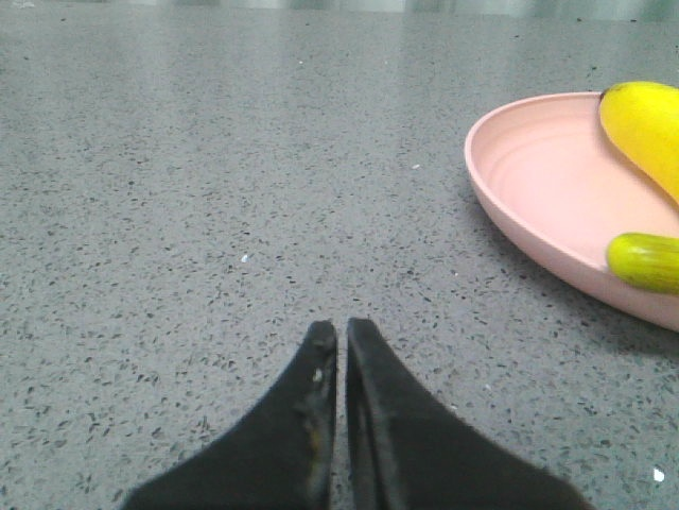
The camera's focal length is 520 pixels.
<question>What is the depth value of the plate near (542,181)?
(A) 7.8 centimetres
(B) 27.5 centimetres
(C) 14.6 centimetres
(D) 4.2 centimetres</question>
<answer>B</answer>
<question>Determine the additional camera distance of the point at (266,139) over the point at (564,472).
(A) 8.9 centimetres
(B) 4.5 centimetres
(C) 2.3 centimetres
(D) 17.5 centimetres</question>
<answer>D</answer>
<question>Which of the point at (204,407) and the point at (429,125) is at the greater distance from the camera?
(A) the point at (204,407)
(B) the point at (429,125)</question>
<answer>B</answer>
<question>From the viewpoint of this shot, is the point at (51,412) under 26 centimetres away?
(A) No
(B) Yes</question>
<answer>B</answer>
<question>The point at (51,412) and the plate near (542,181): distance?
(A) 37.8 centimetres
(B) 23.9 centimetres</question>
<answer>B</answer>
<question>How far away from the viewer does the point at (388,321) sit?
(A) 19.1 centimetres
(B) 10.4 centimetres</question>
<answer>A</answer>
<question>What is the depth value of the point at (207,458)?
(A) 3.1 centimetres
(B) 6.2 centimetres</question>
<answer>B</answer>
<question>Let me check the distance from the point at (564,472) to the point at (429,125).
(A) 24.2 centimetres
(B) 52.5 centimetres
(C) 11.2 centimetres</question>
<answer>A</answer>
